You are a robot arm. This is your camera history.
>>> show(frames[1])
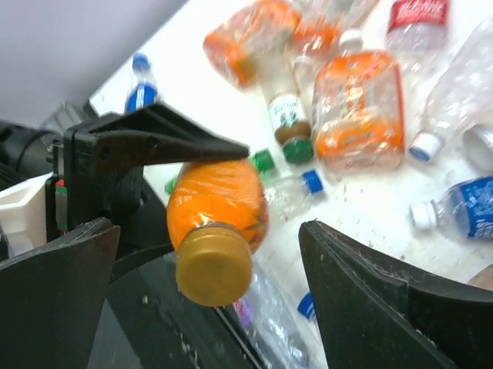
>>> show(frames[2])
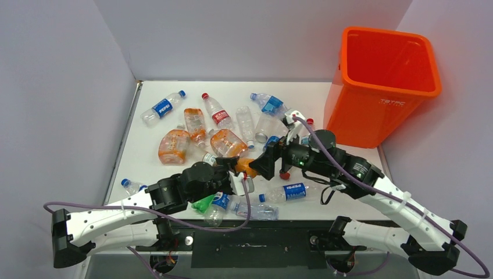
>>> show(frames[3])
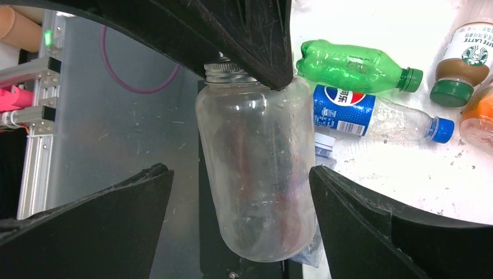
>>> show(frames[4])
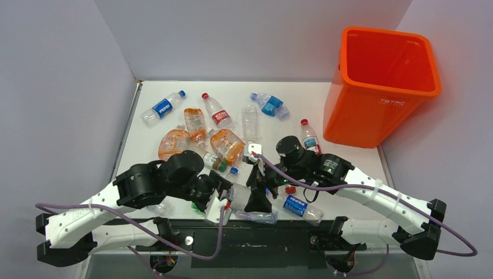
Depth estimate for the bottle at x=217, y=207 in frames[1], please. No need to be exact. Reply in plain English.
The bottle at x=217, y=207 in frames[1] sits about 19 cm away.
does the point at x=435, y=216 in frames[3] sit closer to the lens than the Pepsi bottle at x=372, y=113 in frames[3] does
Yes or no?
Yes
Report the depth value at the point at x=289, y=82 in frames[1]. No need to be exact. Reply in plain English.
Approximately 50 cm.
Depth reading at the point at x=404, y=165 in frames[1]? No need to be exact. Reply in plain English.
I'd say 45 cm.
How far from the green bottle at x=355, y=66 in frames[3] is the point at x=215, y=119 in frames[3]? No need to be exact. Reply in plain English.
Straight line: 27 cm.
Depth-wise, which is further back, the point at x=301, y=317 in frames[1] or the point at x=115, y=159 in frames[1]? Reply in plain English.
The point at x=301, y=317 in frames[1] is deeper.
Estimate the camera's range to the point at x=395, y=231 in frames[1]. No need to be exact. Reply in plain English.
Approximately 43 cm.
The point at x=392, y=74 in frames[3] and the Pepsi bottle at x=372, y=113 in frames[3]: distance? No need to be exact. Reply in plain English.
6 cm or so.
